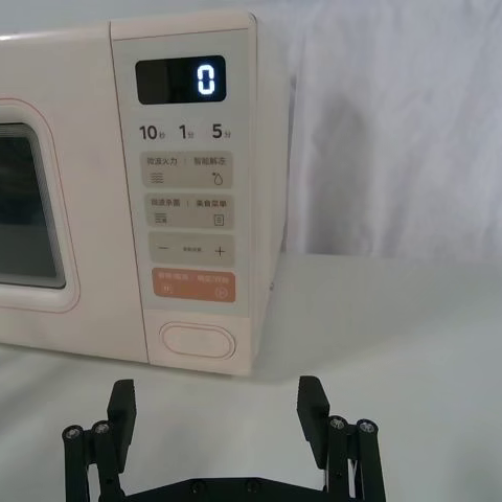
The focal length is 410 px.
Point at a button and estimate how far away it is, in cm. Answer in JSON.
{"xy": [201, 340], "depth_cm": 30.4}
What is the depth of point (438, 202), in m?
0.551
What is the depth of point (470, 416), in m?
0.281
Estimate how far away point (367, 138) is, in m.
0.544
